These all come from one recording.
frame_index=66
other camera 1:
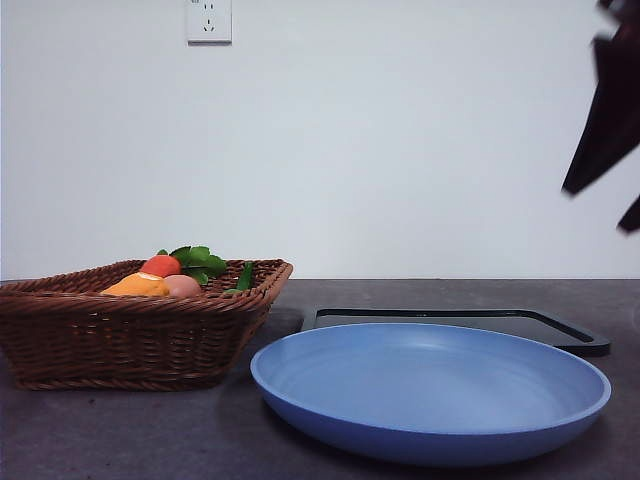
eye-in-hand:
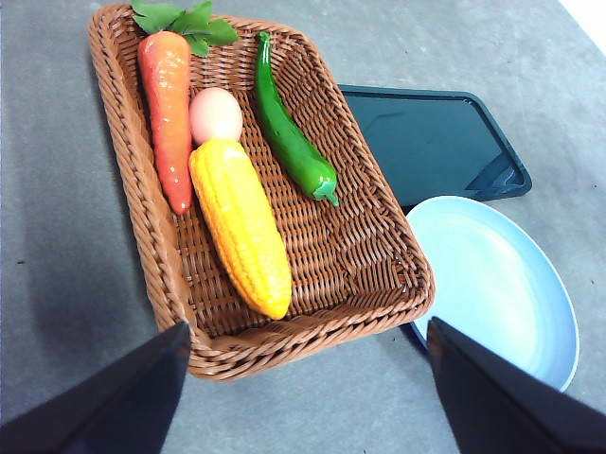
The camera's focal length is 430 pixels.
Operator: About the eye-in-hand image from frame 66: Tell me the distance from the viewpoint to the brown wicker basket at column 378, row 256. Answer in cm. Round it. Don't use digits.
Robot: thirty-four centimetres
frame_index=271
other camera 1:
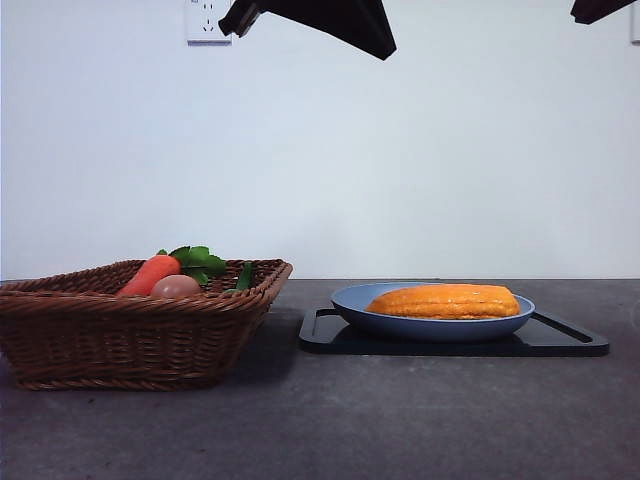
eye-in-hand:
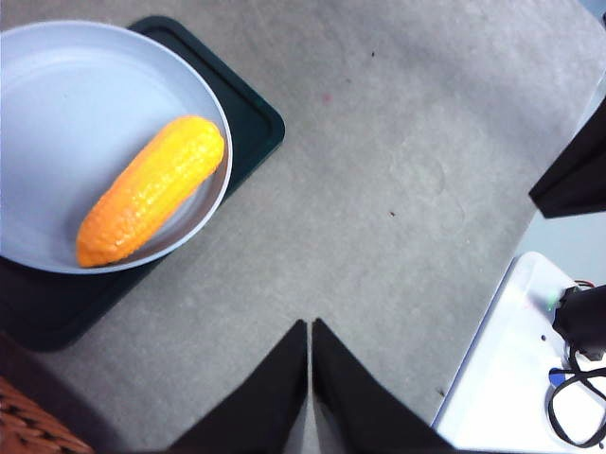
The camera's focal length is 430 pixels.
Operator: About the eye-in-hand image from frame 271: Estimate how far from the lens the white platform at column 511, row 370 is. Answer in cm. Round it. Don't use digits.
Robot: forty centimetres
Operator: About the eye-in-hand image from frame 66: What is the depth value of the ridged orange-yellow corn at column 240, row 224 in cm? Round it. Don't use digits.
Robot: twenty-nine centimetres
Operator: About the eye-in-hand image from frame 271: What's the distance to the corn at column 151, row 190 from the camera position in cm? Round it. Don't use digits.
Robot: twenty-nine centimetres
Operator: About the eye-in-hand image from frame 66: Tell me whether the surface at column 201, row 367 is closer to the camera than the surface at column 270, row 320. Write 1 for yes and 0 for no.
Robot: 1
